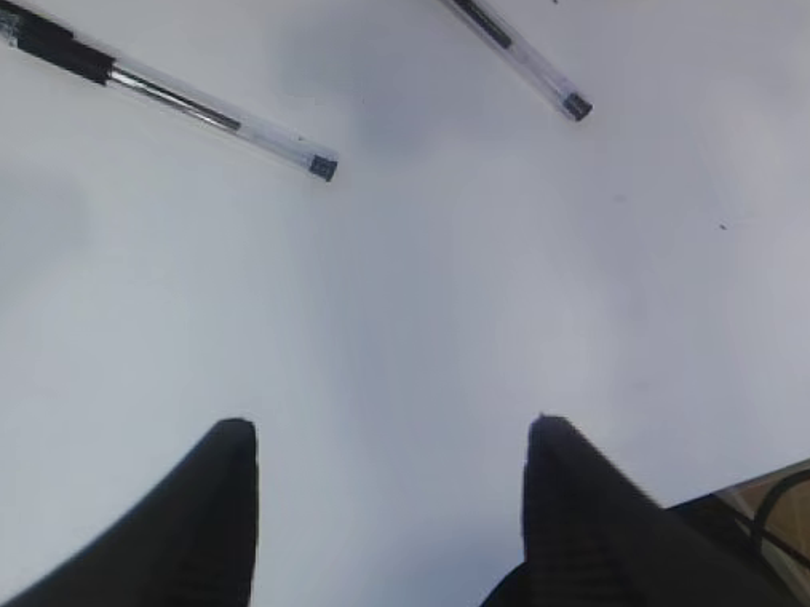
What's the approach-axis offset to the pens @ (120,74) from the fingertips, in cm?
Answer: About 17.5 cm.
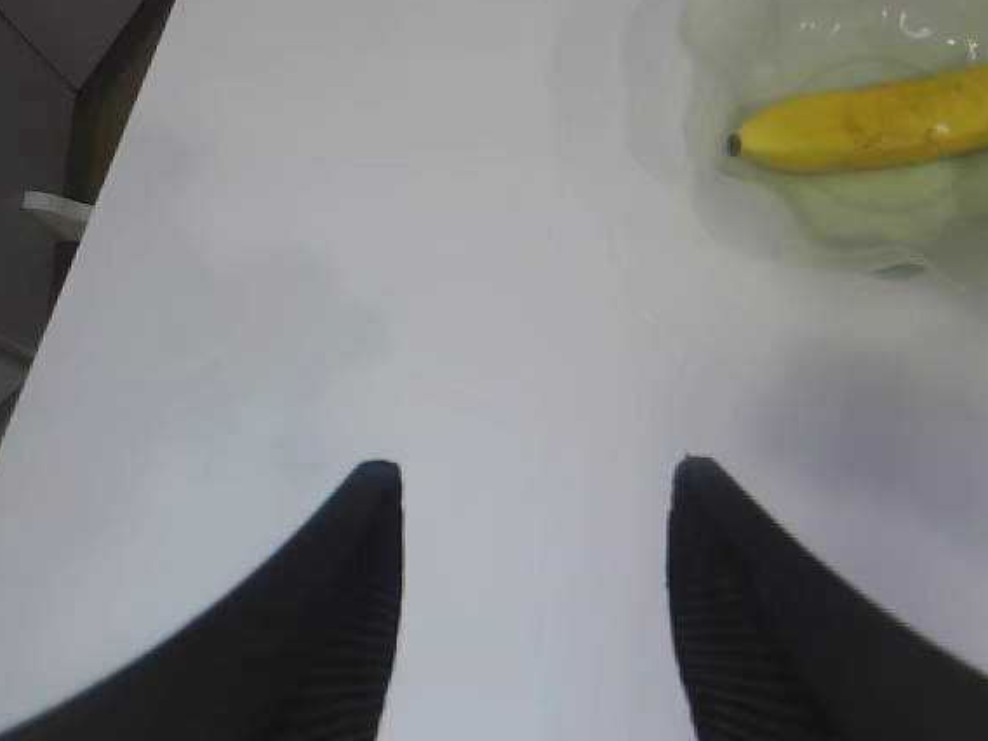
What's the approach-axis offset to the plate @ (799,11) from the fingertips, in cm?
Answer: About 37.0 cm.
